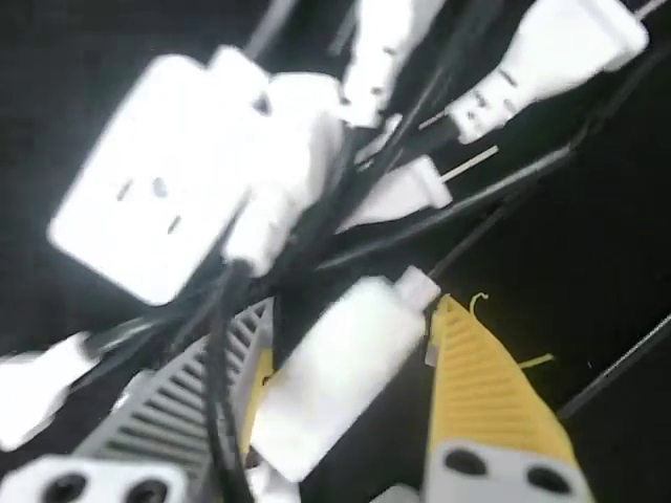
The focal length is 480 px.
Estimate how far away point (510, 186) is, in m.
0.111
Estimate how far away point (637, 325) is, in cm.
12.7
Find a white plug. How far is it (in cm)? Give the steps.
Location: (336, 378)
Edge pixels: (264, 457), (419, 272)
Size in pixels = sqrt((419 - 264)^2 + (457 - 272)^2) = 241 px
Real size: about 5.6 cm
Distance = focal length * real size / size in pixels = 480 * 5.6 / 241 = 11.2 cm
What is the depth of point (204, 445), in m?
0.082
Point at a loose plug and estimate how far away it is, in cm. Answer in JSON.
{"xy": [404, 193], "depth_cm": 10.2}
